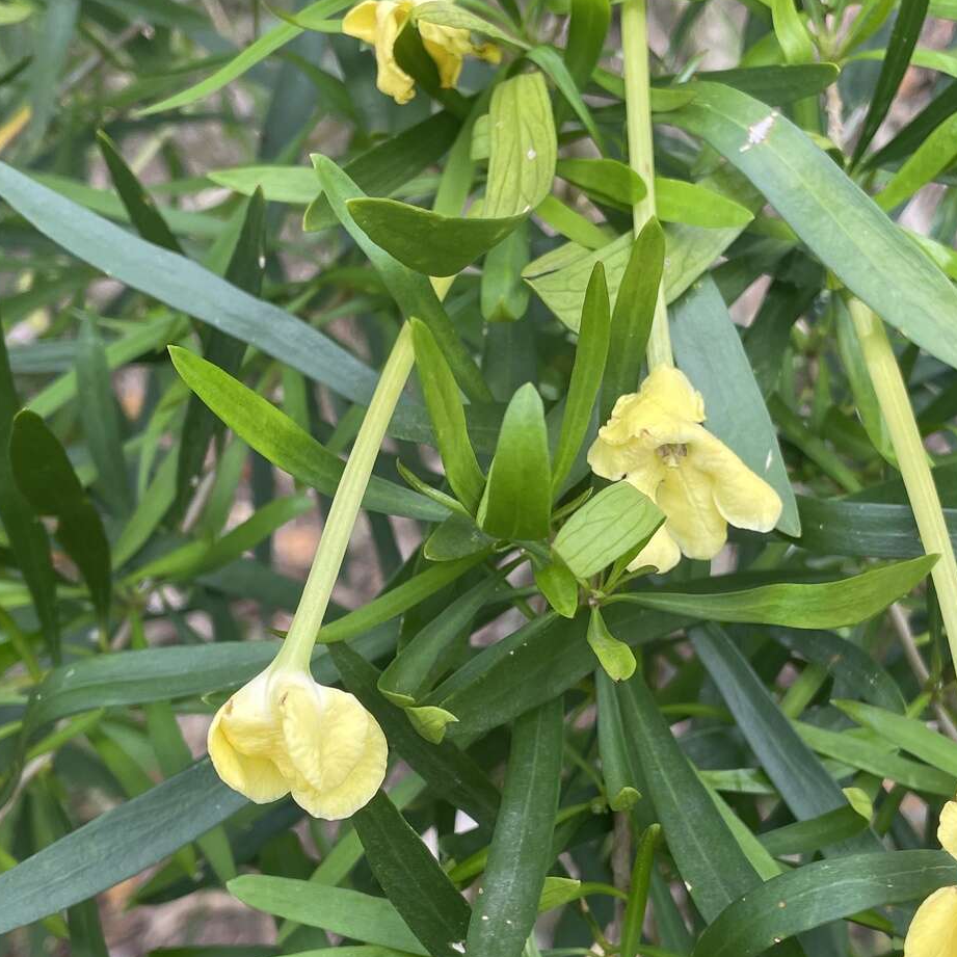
Question: How far does the camera sit from the point at (261, 760)?
A) 56.5 cm
B) 36.5 cm
C) 15.3 cm
D) 23.6 cm
Answer: D)

Question: Determine whether the flower petal located at (329, 749) is located at a distance greater than 40 cm from the camera.
A) No
B) Yes
Answer: A)

Question: Say how far the point at (261, 760) is from the flower petal located at (329, 749). Report lengths in centimeters.
Answer: 1.1 cm

Question: Let me know the depth of the point at (638, 471).
A) 47.1 cm
B) 23.5 cm
Answer: B)

Question: Where along the depth axis is the point at (691, 462), counting from the camera?
A) 23.2 cm
B) 11.2 cm
Answer: A)

Question: From the camera, how far is the point at (741, 933)?
A) 25.0 cm
B) 35.7 cm
Answer: A)

Question: What distance is there between the point at (691, 462) and the point at (741, 933)?
A) 4.5 cm
B) 6.5 cm
Answer: B)

